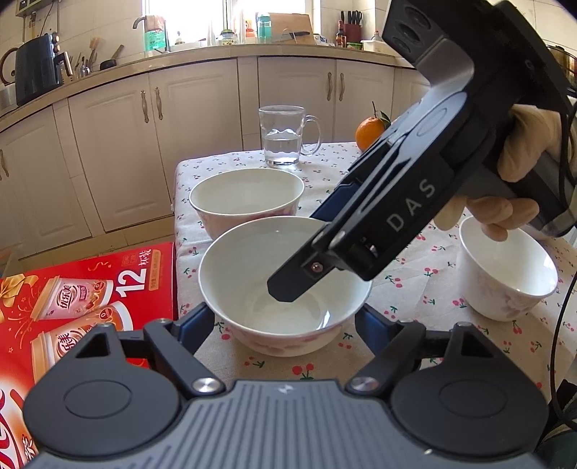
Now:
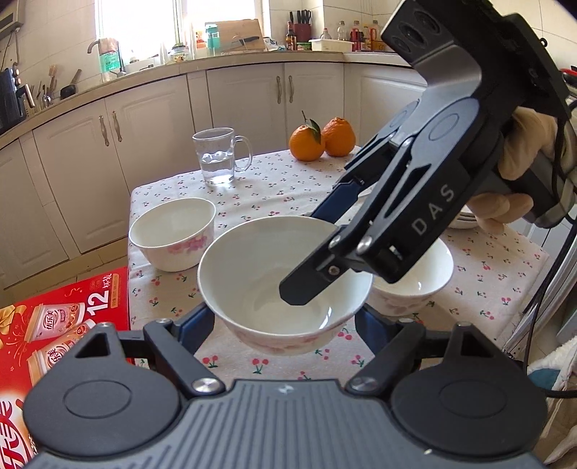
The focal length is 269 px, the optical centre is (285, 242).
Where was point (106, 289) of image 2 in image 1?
[144, 267]
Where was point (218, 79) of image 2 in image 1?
[269, 68]
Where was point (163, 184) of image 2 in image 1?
[215, 159]
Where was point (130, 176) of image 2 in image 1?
[168, 157]
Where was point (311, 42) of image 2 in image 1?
[362, 42]
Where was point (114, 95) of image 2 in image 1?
[159, 70]
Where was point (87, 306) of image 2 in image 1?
[117, 285]
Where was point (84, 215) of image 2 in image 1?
[114, 192]
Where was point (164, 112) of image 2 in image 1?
[211, 95]
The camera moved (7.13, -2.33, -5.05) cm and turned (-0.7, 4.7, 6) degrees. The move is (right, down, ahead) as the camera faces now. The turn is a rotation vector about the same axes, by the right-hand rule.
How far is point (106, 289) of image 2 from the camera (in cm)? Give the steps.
Match in image 1: (144, 267)
Lens distortion: too large to triangulate
Depth by eye ≈ 31.6 cm
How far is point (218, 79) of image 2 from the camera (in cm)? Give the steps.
Match in image 1: (269, 68)
Lens distortion: too large to triangulate
Depth by eye ≈ 101.4 cm
